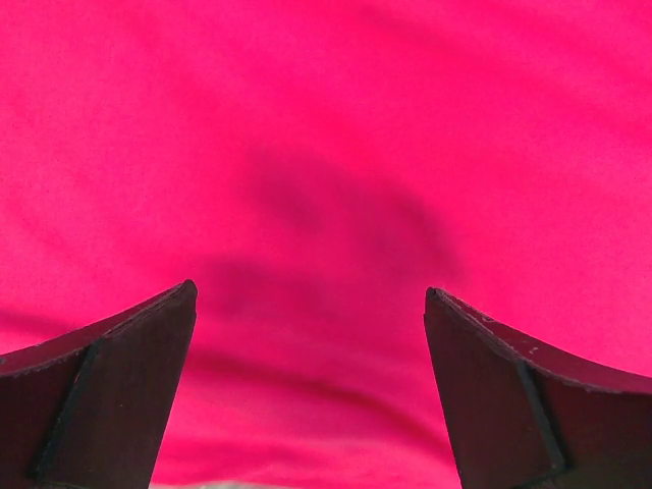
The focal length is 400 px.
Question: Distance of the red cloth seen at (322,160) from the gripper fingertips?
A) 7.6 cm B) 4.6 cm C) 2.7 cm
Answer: A

